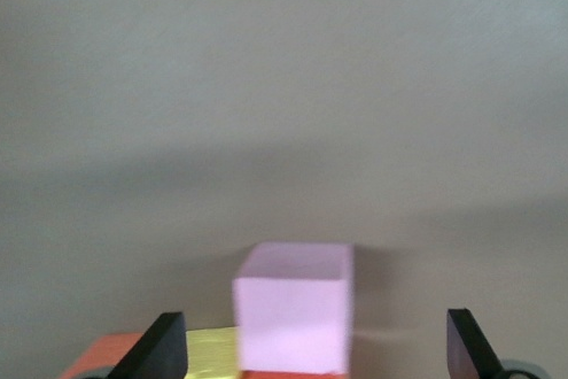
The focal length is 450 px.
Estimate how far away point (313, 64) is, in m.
0.29
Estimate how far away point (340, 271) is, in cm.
26.1
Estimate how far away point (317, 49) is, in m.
0.29
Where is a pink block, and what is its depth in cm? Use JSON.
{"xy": [292, 287], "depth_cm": 25.0}
